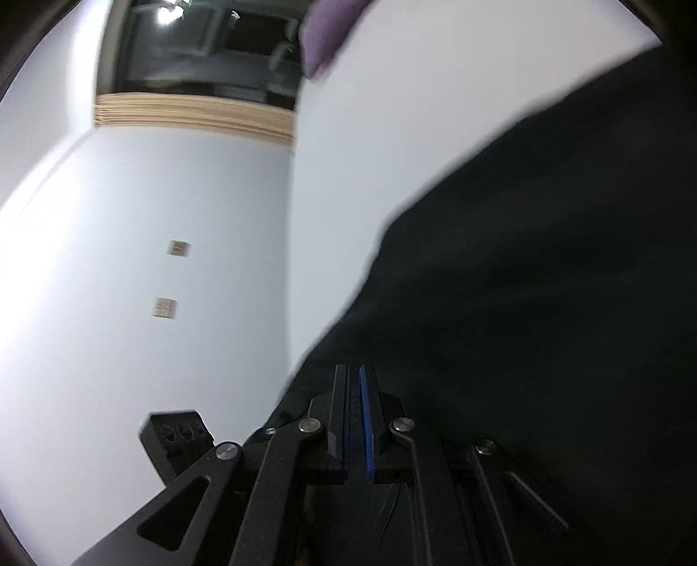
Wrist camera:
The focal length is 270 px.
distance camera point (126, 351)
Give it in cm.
The depth is 92.3 centimeters.
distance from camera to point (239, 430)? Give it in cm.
Maybe 98.7 centimeters.
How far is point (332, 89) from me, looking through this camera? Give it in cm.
Close to 45.1 centimeters.
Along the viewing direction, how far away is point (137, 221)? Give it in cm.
123.1 centimeters.
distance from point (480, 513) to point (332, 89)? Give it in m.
Looks like 0.615 meters.
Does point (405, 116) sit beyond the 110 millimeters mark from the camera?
yes
